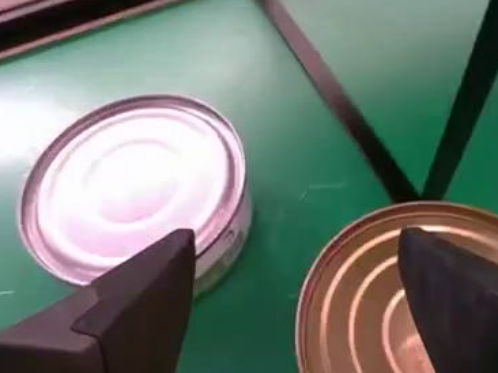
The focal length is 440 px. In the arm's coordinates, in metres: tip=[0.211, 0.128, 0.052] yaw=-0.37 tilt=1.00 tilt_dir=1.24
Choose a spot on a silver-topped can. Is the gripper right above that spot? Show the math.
Silver-topped can: pixel (135, 185)
Where the gripper would land: (297, 327)
Gap right in the picture ≈ -0.056 m
Gap up in the picture ≈ 0.039 m
Picture right, in the arm's axes = (cos(yaw), sin(yaw)) = (cos(-0.37), sin(-0.37)) = (0.932, -0.362)
Picture up, in the arm's axes = (-sin(yaw), cos(yaw)) = (0.362, 0.932)
Move = gap right × picture right + gap up × picture up = -0.056 × (0.932, -0.362) + 0.039 × (0.362, 0.932) = (-0.038, 0.057) m
Goal = tip + move = (0.211, 0.128) + (-0.038, 0.057) = (0.173, 0.185) m
Length of the move = √((-0.038)² + 0.057²) = 0.069 m
Lined up (within 0.02 m)? 0.069 ≥ 0.02, so no
